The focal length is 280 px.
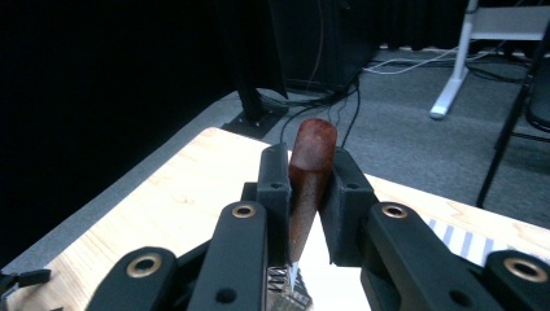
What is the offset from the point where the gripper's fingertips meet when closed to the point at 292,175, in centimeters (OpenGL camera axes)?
(-0.3, 0.0, 2.5)

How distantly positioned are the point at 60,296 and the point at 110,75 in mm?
1033

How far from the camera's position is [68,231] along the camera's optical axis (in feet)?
4.383

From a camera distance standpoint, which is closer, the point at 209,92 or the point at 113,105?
the point at 113,105

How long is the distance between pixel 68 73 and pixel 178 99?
530 mm

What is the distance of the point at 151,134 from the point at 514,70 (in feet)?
6.606

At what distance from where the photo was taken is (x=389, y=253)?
6.0cm

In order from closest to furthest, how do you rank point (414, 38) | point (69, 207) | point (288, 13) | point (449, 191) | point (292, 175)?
point (292, 175)
point (449, 191)
point (69, 207)
point (288, 13)
point (414, 38)

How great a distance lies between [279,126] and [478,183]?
3.246ft

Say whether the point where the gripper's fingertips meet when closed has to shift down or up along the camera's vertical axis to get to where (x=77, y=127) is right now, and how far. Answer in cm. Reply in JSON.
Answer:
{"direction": "up", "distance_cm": 12.3}

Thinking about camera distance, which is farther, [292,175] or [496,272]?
[292,175]

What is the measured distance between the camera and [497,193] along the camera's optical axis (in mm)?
1062

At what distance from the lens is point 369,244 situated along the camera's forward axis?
0.075 m

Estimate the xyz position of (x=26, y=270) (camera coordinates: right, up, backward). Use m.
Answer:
(-1.063, -0.494, -1.203)

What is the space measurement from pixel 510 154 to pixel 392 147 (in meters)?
0.459

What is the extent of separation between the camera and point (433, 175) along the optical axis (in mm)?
1179

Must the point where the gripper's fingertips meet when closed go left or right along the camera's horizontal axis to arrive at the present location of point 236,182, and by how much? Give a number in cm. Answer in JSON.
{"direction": "left", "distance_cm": 8.3}

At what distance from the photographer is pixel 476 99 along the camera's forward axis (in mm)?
1457

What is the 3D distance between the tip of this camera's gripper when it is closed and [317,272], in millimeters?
325

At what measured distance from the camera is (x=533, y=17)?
1.280 metres

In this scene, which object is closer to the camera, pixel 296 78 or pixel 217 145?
pixel 217 145

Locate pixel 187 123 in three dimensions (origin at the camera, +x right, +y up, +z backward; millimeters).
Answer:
(-517, 187, -1674)

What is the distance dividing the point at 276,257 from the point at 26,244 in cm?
154.9

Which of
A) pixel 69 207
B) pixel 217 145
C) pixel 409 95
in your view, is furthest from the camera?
pixel 409 95

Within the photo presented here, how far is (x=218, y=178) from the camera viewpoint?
57.8cm

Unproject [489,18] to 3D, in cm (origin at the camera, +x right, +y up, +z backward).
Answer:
(104.4, 66.3, -135.8)

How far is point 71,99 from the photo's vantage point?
44.88 inches
